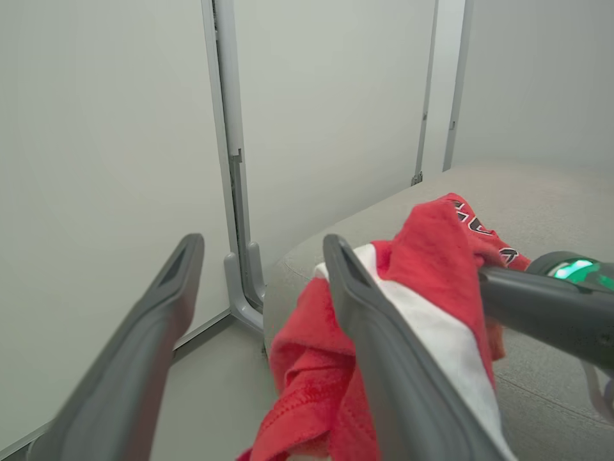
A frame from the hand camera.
Of pixel x=332, y=414 and pixel x=543, y=412, the more distant from the viewpoint is pixel x=543, y=412.
Comparing pixel x=400, y=264 and pixel x=136, y=23, the smaller distance from the camera belongs to pixel x=400, y=264.
The actual distance between pixel x=577, y=164 and pixel x=400, y=264 is close to 135 centimetres.
Seen from the camera, pixel x=176, y=186 lies at a depth of 64 centimetres.
The range from the camera to pixel x=577, y=164 is 112 centimetres.
Measured in 3D, the distance from pixel x=543, y=412 to pixel x=176, y=186 is 66 centimetres.
The z-distance from the camera to pixel x=43, y=166 is 45 centimetres.
